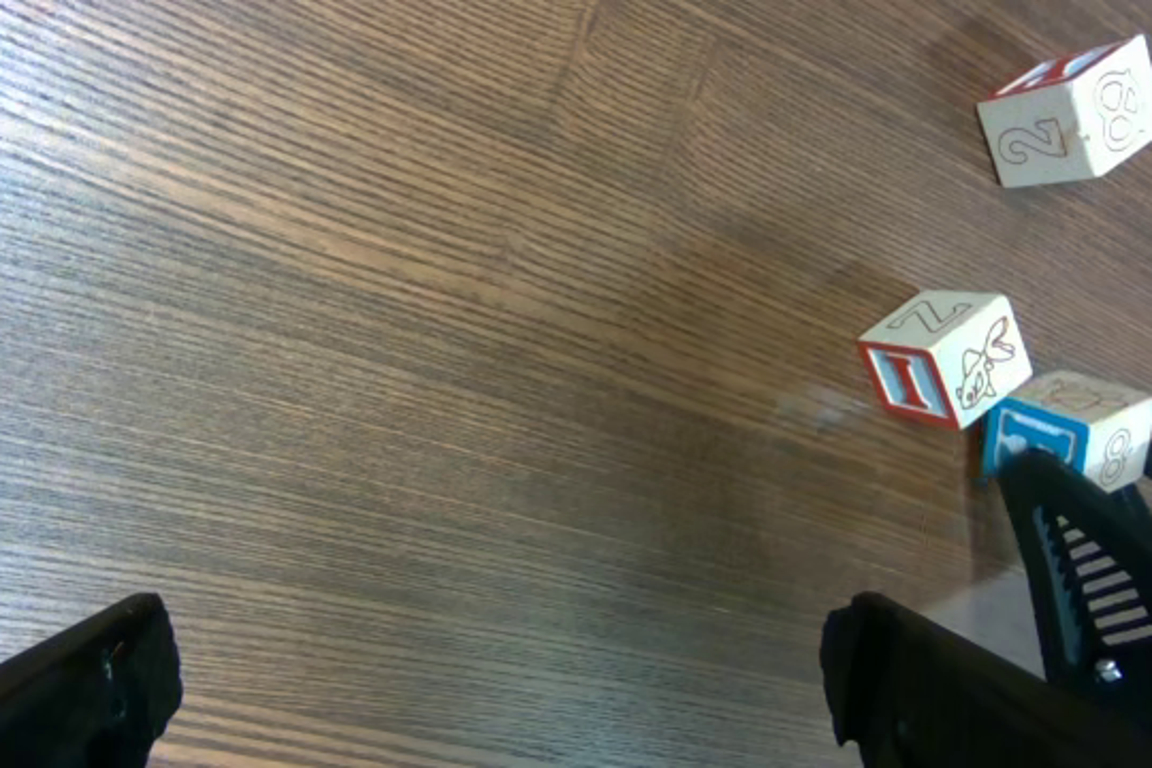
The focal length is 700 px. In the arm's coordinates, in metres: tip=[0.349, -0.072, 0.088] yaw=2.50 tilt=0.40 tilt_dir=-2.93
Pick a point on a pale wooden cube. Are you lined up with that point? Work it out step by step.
Pale wooden cube: pixel (944, 350)
Going straight down, the gripper lands at: (409, 454)
Offset right in the picture ≈ 0.149 m
Offset up in the picture ≈ 0.029 m
Picture right, in the arm's axes = (cos(yaw), sin(yaw)) = (cos(2.50), sin(2.50)) = (-0.801, 0.598)
Picture up, in the arm's axes = (-sin(yaw), cos(yaw)) = (-0.598, -0.801)
Move = offset right × picture right + offset up × picture up = 0.149 × (-0.801, 0.598) + 0.029 × (-0.598, -0.801) = (-0.137, 0.066) m
Target = tip + move = (0.349, -0.072) + (-0.137, 0.066) = (0.212, -0.006) m
Length of the move = √((-0.137)² + 0.066²) = 0.152 m
Lined up (within 0.02 m)? 0.152 ≥ 0.02, so no
